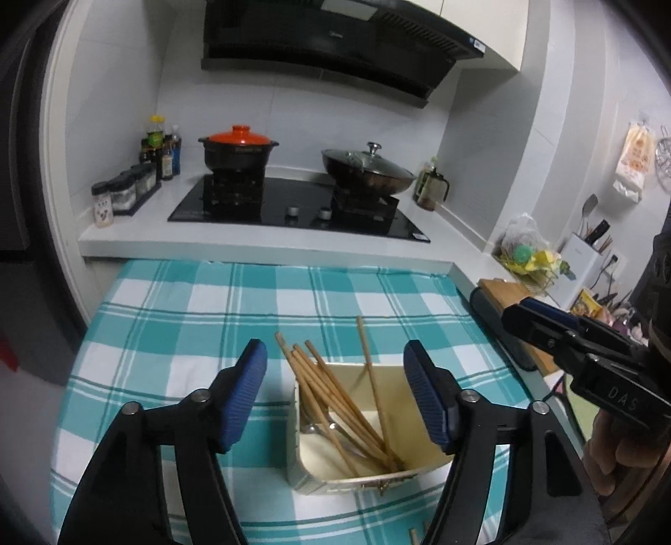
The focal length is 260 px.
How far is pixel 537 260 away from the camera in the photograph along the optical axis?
2.084ft

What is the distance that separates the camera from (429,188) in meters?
1.034

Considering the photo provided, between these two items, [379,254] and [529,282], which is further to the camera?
[529,282]

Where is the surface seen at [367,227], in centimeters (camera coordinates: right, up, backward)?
(9.8, 14.4, -72.6)

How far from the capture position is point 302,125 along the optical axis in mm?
891

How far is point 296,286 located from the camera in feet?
1.755

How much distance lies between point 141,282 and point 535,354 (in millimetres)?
828

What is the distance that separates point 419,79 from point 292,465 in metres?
1.115

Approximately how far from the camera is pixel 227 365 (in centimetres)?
35.0

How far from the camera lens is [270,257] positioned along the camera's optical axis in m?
0.559

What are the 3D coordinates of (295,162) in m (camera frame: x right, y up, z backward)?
(-0.154, 0.476, -0.986)

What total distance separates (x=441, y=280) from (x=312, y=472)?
1.951 feet

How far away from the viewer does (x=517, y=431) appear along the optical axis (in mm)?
56

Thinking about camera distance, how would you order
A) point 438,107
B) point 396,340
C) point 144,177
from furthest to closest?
point 438,107 → point 144,177 → point 396,340

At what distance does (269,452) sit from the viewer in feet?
0.861

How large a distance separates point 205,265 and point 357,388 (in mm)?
412

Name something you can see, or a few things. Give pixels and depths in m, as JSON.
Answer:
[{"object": "cream box", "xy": [378, 478], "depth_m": 0.165}, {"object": "teal checked cloth", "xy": [168, 319], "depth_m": 0.384}]

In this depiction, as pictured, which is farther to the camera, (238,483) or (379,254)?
(379,254)
